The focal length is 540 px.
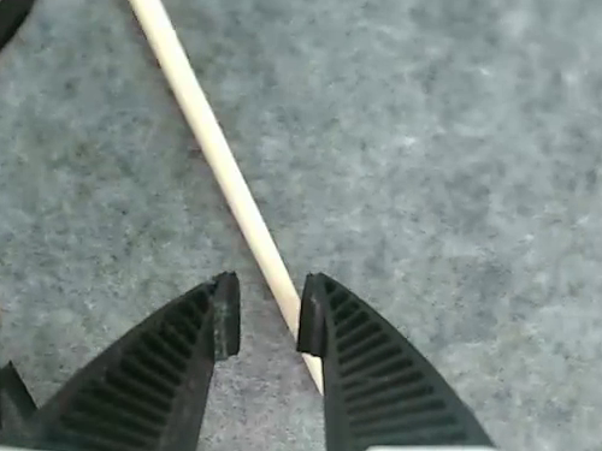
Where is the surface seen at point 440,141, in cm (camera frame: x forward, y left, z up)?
(12.4, -3.2, 1.9)

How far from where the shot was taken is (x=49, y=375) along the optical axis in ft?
0.494

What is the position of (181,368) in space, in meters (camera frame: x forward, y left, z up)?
(0.097, 0.021, -0.025)

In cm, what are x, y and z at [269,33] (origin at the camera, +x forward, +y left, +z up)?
(11.2, 0.7, 4.0)

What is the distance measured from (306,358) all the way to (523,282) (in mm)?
60

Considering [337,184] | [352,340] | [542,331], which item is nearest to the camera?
[352,340]

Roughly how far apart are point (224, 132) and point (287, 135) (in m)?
0.014

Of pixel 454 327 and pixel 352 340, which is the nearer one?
pixel 352 340

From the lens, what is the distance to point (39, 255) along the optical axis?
0.440 feet

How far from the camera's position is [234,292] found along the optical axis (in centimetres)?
11.9

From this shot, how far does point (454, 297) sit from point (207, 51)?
0.087 metres

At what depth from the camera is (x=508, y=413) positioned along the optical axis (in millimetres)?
161

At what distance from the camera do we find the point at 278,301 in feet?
0.465

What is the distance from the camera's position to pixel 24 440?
0.260ft

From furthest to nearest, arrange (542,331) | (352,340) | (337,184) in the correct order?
(542,331) → (337,184) → (352,340)

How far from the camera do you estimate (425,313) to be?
0.476ft

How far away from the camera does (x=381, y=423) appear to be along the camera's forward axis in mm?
86

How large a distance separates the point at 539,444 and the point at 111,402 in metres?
0.134

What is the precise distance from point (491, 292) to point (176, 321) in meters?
0.082

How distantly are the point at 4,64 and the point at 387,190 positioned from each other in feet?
0.293

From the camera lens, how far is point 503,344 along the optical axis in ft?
0.493

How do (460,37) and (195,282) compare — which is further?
(195,282)
